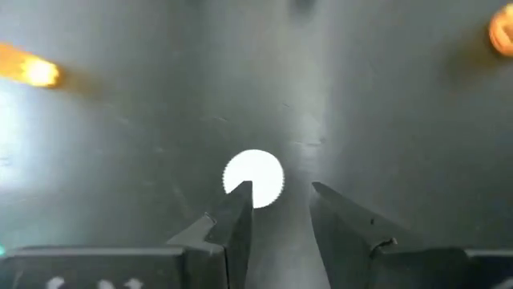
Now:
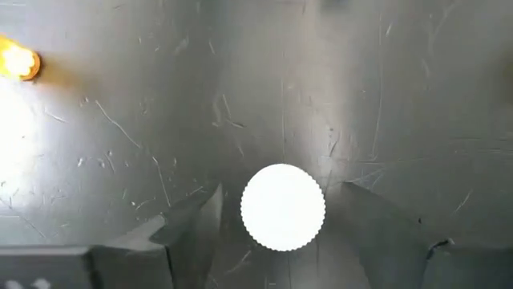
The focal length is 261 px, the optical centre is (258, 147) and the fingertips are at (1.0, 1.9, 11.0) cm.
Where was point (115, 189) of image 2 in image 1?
[123, 175]
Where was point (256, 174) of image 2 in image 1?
[235, 157]
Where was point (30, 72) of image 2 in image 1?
[55, 81]
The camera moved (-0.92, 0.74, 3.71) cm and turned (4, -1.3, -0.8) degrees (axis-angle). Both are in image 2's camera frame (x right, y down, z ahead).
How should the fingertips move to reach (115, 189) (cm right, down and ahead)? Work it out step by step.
Same point in image 1: (123, 175)
Lens distortion: small, but the shift is too small to rely on once the turn is undone
Depth by eye ≈ 16.1 cm
Right of the camera = (x − centre x) × depth ÷ focal length = (115 − 258) × 16.1 ÷ 261 = -8.8 cm
Down from the camera = (y − centre y) × depth ÷ focal length = (189 − 147) × 16.1 ÷ 261 = 2.6 cm
From the fingertips = (right, down, depth) − fingertips = (-8.8, 2.6, 16.1) − (1.0, 1.9, 11.0) = (-9.8, 0.7, 5.1) cm
If I closed now, would that point be between the fingertips? no
